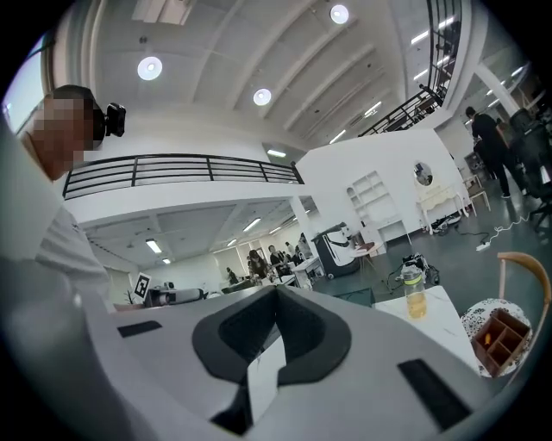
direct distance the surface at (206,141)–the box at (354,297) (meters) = 3.95
